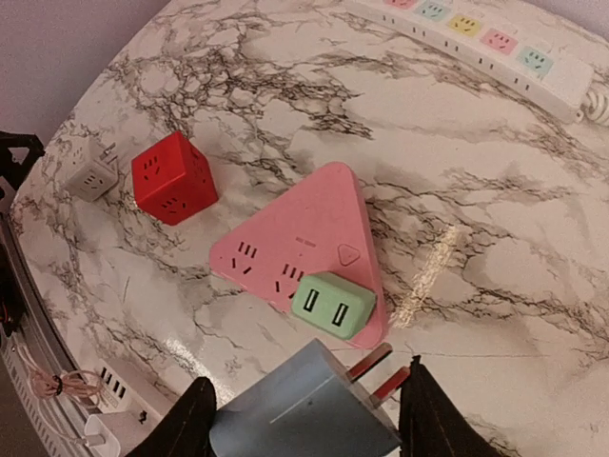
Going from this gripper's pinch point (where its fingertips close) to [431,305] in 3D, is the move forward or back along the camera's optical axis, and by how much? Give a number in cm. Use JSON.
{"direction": "forward", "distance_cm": 13.6}

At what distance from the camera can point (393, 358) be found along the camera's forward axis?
224mm

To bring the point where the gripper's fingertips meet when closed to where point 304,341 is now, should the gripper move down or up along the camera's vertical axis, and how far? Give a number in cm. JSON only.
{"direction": "down", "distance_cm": 3.8}

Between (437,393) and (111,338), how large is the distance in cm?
33.8

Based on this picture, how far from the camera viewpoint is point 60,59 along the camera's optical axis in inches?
19.31

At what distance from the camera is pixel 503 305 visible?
21.1cm

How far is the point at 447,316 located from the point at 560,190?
0.503ft

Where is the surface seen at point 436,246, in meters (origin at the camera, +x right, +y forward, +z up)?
(0.110, 0.243, -0.015)

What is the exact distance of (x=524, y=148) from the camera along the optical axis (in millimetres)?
244

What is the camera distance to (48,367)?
319mm

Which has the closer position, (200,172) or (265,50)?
(200,172)

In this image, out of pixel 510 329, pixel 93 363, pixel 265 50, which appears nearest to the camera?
pixel 510 329

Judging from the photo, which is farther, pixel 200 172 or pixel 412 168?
pixel 200 172

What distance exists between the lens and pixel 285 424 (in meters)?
0.074

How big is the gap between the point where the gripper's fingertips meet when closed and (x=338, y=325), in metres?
0.079

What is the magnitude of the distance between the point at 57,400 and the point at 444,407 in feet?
1.469

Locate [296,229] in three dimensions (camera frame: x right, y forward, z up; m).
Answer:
(0.000, 0.238, -0.002)

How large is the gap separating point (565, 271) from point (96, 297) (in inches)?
18.38

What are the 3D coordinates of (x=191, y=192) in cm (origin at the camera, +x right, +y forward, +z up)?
(-9.5, 28.7, 3.1)

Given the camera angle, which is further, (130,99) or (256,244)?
(130,99)

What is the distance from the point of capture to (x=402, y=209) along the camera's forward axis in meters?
0.261

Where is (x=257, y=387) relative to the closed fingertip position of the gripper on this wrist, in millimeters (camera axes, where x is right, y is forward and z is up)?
(-12, -9, 7)

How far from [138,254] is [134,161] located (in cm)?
10.1

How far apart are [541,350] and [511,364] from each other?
2.8 centimetres

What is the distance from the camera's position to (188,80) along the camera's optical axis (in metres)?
0.405

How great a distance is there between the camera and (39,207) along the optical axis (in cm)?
43.2

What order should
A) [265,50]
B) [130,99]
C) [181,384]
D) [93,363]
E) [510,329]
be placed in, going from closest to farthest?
1. [510,329]
2. [181,384]
3. [93,363]
4. [265,50]
5. [130,99]
